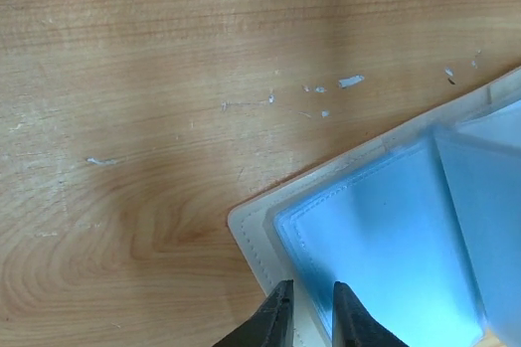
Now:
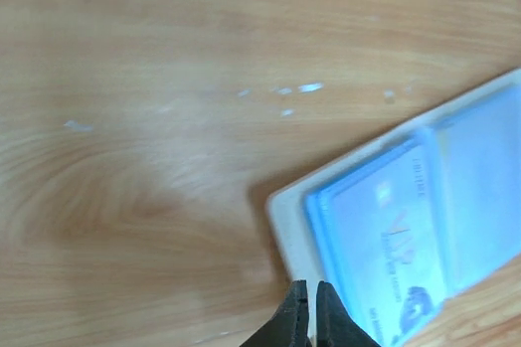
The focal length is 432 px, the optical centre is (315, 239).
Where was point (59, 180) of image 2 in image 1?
[88, 217]
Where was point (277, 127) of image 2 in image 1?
[315, 132]
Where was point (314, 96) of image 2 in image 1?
[356, 91]
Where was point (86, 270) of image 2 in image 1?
[128, 302]
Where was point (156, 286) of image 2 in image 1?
[200, 312]
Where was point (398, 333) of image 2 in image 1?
[477, 343]
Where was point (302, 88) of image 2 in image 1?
[341, 84]
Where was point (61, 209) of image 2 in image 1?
[95, 245]
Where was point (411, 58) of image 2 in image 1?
[475, 25]
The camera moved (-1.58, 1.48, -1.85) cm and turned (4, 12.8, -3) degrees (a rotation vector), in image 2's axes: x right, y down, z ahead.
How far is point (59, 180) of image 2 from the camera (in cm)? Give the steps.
In image 1: (88, 217)
Lens distortion: small
With the camera's turn undone = (88, 217) rotated by (-4, -12.8, 3) degrees = (-52, 230)
Disparity in x = -52 − 59 = -111 px
Pixels from centre = -52 − 315 = -367 px
Depth = (focal length × move right − pixels from centre × move ahead) ÷ disparity = (432 × (-1.58) − (-367) × (-1.85)) ÷ (-111) = (-682.56 − 678.95) ÷ (-111) = -1361.51 ÷ (-111) = 12.3 cm
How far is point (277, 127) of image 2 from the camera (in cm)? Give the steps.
In image 1: (315, 132)
Lens distortion: small
With the camera's turn undone = (315, 132) rotated by (-4, -12.8, 3) degrees = (223, 159)
Disparity in x = 223 − 277 = -54 px
Pixels from centre = 223 − 315 = -92 px
Depth = (focal length × move right − pixels from centre × move ahead) ÷ disparity = (432 × (-1.58) − (-92) × (-1.85)) ÷ (-54) = (-682.56 − 170.2) ÷ (-54) = -852.76 ÷ (-54) = 15.8 cm
